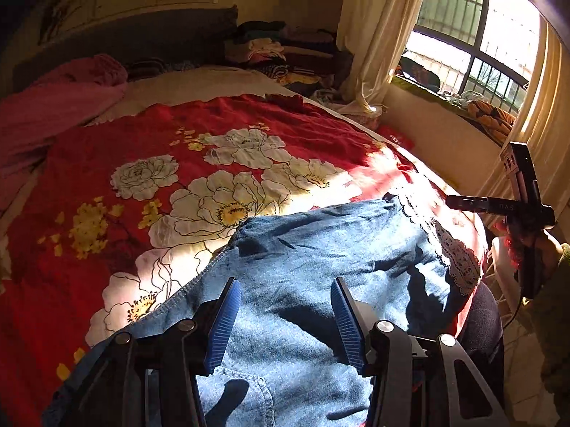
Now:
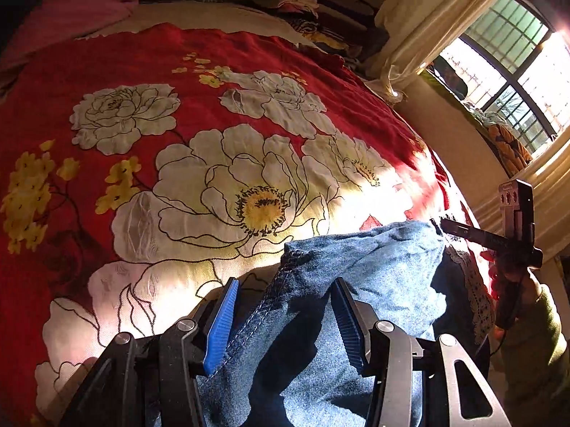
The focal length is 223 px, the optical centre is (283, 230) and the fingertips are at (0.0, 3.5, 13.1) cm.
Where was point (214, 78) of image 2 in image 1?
[198, 144]
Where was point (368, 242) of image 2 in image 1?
[296, 215]
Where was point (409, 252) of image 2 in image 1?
[348, 221]
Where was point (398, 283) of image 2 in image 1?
[337, 242]
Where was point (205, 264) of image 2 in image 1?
[200, 243]
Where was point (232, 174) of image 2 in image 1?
[214, 199]
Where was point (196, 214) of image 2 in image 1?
[194, 221]
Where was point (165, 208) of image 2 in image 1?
[177, 220]
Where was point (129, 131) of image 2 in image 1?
[151, 186]
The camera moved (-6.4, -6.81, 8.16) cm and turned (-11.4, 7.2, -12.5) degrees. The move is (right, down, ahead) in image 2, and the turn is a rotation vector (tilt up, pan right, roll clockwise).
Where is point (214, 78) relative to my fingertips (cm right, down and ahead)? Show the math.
In image 1: (198, 144)
Lens distortion: too large to triangulate
Depth: about 20.6 cm
Right of the camera: about -8.1 cm
Down from the camera: about -17.6 cm
Offset = (right, down, depth) - fingertips = (-8.1, -17.6, 20.6) - (0.0, 3.5, 13.1) = (-8.1, -21.1, 7.5) cm
Between the fingers? no
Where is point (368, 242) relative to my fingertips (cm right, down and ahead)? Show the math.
In image 1: (296, 215)
Lens distortion: small
Corrected for the turn = (296, 215) rotated by (11.4, -7.2, 12.5) degrees = (276, 170)
Parallax in x = 276 - 368 = -92 px
Pixels from centre = 276 - 283 = -7 px
Depth = (focal length * move right - pixels from centre * move ahead) / parallax = (223 * (-6.4) - (-7) * 8.16) / (-92) = (-1427.2 - (-57.12)) / (-92) = -1370.08 / (-92) = 14.9 cm
Right of the camera: about 6.0 cm
Down from the camera: about 0.9 cm
Offset = (right, down, depth) - fingertips = (6.0, 0.9, 14.9) - (0.0, 3.5, 13.1) = (6.0, -2.6, 1.8) cm
Between the fingers? no
